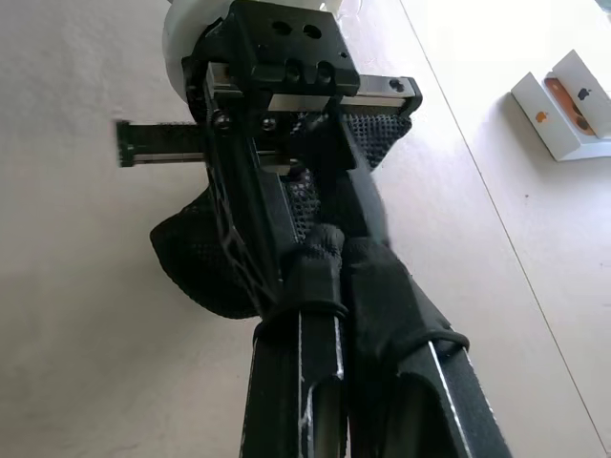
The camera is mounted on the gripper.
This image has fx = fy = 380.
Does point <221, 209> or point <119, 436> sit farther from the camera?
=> point <119, 436>
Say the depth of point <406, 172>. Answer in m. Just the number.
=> 0.283
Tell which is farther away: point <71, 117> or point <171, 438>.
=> point <71, 117>
